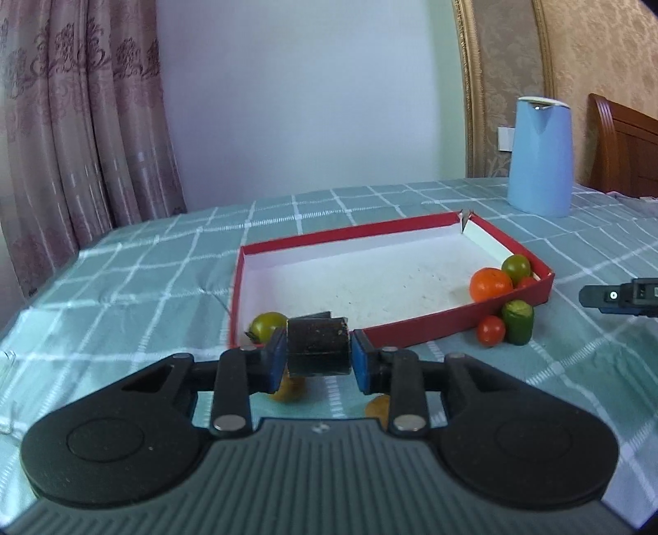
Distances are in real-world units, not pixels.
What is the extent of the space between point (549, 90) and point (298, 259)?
117.0 centimetres

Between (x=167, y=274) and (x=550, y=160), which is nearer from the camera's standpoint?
(x=167, y=274)

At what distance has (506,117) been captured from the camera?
34.51 inches

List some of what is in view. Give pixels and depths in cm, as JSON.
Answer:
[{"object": "red tomato", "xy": [490, 330], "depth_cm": 21.8}, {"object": "curtain", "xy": [78, 123], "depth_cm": 64.0}, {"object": "red tray", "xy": [415, 324], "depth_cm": 22.2}, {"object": "green tomato", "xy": [515, 266], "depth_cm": 27.7}, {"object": "light blue kettle", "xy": [539, 156], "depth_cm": 44.6}, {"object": "checked green cloth", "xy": [144, 280], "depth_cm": 38.4}]

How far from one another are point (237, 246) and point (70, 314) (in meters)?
0.28

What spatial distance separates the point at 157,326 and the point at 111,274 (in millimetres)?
209

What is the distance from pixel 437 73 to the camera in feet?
3.08

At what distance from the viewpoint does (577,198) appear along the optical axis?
56.8 centimetres

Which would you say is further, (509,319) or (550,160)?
(550,160)

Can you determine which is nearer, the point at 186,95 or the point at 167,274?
the point at 167,274

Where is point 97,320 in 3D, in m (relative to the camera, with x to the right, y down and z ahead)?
(-0.276, 0.073, 0.300)

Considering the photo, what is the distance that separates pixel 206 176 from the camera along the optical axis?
1241 millimetres

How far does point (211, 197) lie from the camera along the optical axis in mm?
1285

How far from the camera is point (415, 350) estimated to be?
0.765 ft

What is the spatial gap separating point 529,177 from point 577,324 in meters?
0.37

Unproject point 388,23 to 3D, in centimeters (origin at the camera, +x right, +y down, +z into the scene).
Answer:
(25.2, -89.5, 88.1)

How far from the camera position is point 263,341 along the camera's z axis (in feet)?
0.75

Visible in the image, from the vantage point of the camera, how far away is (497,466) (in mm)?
41
